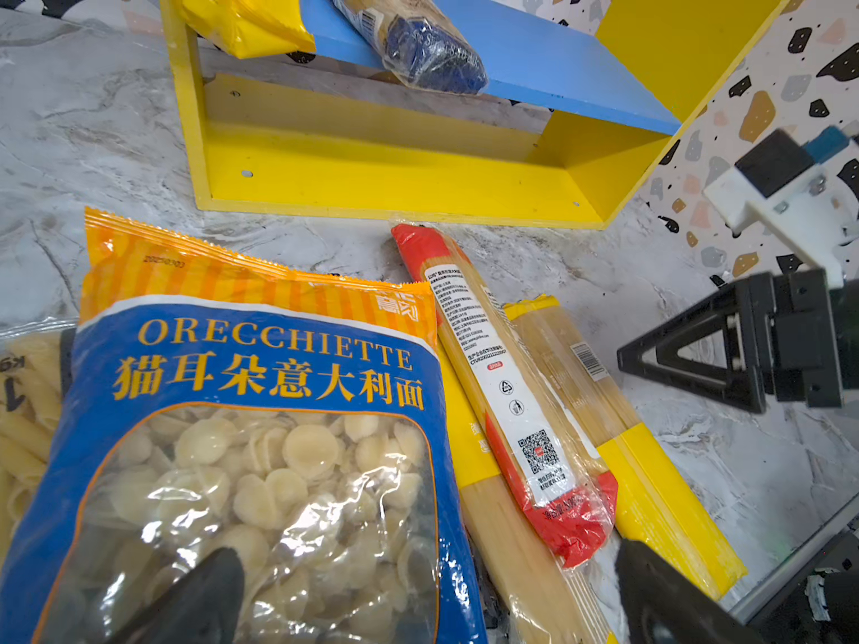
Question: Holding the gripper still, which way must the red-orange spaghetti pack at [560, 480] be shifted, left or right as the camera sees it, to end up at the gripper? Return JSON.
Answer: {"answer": "left"}

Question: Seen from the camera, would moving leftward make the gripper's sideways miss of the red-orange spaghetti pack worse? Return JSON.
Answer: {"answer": "yes"}

